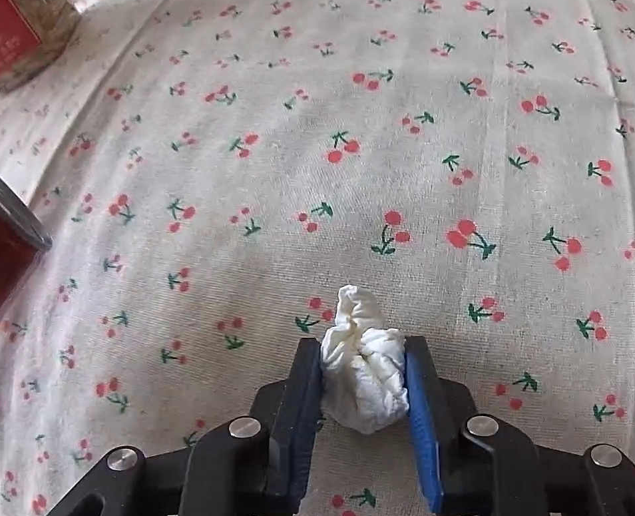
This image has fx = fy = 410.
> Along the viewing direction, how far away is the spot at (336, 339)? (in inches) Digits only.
4.6
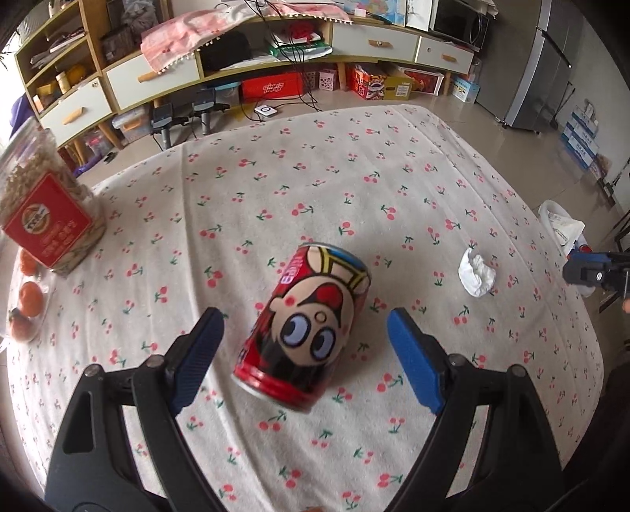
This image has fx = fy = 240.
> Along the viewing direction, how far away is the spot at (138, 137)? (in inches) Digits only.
32.1
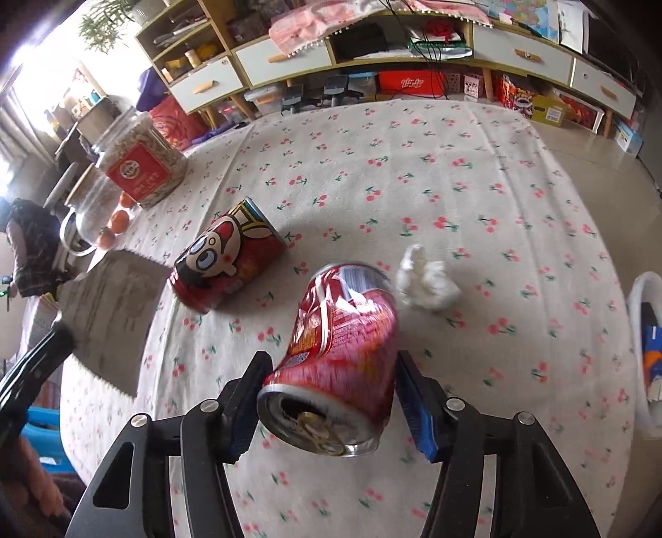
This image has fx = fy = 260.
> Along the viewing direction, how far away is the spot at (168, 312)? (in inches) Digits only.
8.1
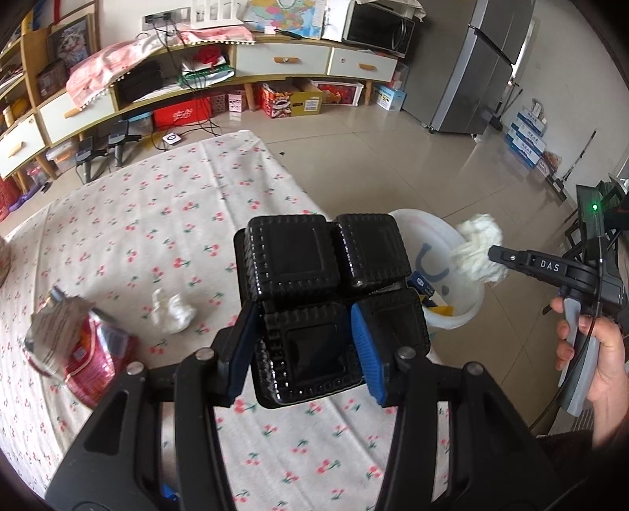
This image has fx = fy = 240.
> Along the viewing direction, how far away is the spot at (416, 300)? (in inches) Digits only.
5.2
